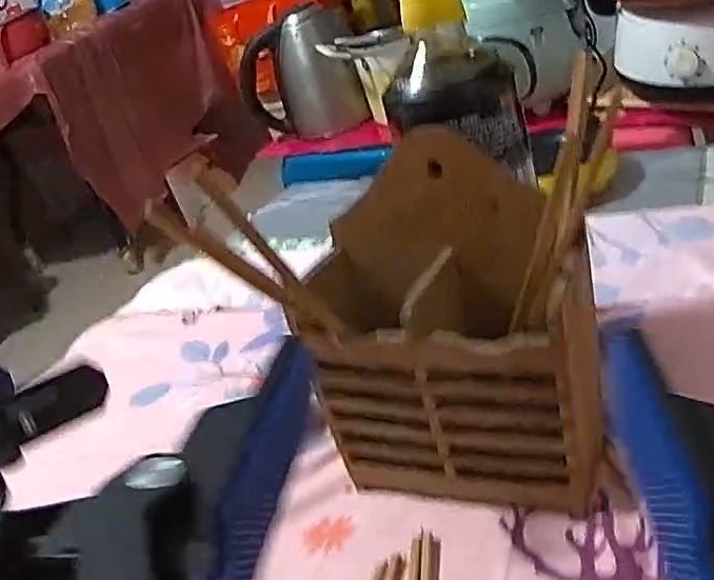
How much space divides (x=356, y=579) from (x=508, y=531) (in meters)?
0.084

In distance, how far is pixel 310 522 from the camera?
37.1cm

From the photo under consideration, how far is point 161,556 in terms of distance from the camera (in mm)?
79

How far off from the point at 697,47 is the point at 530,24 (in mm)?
228

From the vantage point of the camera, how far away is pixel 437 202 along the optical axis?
32.6 centimetres

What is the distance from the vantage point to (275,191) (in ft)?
7.044

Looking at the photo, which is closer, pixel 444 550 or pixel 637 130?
pixel 444 550

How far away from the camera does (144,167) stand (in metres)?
1.885

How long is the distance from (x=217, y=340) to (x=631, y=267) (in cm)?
36.6

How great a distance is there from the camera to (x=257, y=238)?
0.314 meters

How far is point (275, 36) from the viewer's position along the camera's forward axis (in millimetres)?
1027

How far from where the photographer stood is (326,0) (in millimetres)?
1920

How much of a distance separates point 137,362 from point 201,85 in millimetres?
1687

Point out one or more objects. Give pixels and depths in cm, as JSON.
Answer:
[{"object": "soy bottle", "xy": [457, 99], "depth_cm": 31.2}, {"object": "slatted wooden holder", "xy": [462, 404], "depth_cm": 31.3}]

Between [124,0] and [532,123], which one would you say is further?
[124,0]

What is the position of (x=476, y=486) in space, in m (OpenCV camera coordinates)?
(0.061, 0.108, 0.337)

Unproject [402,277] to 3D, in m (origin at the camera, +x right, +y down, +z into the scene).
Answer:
(0.025, -0.007, 0.358)

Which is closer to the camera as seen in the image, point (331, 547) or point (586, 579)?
point (586, 579)
